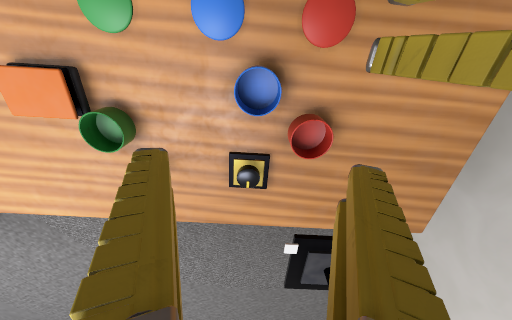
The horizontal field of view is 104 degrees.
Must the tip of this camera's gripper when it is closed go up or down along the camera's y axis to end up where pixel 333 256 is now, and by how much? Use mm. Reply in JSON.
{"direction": "down", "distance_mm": 39}

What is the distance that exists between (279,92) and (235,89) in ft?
0.279

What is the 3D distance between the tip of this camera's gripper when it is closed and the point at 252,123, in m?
0.326

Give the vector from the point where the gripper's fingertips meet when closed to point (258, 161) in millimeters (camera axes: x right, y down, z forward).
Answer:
(4, -12, 335)

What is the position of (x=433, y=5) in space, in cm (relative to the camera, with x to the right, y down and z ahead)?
(31.5, -27.4, 35.4)

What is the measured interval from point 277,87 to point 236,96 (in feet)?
0.299

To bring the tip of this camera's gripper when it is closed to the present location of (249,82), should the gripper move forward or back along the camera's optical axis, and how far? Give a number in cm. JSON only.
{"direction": "forward", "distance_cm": 26.6}

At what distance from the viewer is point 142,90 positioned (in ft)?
1.391

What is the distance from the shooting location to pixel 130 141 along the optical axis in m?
0.462

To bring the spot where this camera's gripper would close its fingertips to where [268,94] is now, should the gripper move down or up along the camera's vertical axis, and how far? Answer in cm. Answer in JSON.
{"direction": "up", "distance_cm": 15.5}

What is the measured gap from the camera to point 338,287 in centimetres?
9.1

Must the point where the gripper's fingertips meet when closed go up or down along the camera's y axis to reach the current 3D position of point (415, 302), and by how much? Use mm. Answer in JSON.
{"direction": "down", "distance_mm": 25}

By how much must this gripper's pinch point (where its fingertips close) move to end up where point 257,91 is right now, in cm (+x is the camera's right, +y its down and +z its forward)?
(0.1, -16.0, 27.4)

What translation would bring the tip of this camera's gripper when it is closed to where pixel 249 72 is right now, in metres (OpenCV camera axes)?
(-0.015, -0.193, 0.258)

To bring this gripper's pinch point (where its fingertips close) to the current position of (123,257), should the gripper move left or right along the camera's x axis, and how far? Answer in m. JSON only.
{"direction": "left", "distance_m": 0.043}

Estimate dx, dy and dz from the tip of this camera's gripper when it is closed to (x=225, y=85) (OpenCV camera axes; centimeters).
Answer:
(-6.6, -17.2, 27.2)

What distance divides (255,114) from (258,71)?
8.8 cm

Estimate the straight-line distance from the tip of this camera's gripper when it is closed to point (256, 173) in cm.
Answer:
32.2

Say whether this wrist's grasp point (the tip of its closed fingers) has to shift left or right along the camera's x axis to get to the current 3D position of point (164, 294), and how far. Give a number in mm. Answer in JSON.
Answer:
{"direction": "left", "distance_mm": 27}

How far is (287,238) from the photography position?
167.9 centimetres
